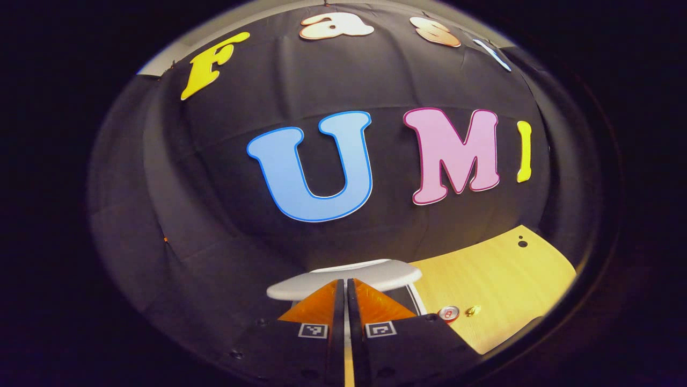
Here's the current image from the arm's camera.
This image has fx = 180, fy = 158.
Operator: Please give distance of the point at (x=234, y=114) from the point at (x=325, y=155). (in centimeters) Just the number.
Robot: 30.9
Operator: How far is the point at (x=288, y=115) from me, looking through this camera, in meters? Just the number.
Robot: 0.377
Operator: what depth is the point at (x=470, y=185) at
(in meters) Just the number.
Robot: 0.441
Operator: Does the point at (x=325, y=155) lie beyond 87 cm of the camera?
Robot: No
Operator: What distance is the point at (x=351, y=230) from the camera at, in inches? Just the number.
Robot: 20.3
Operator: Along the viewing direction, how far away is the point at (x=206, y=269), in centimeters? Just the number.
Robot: 43.7
